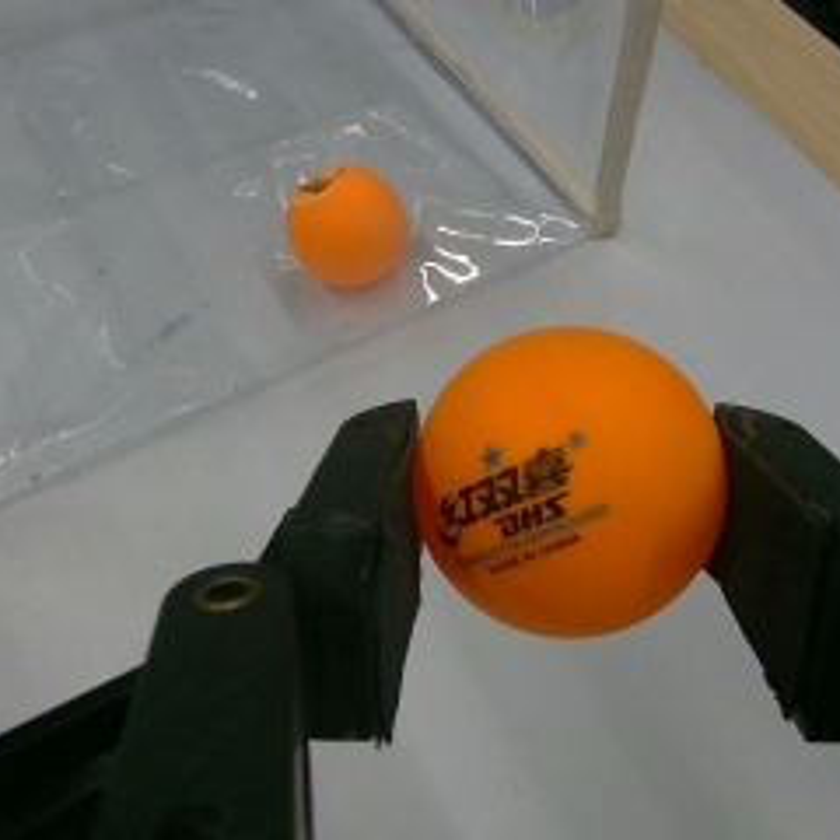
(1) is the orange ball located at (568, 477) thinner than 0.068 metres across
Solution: yes
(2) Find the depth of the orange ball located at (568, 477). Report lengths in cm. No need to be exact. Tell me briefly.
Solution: The orange ball located at (568, 477) lies at roughly 7 centimetres from the camera.
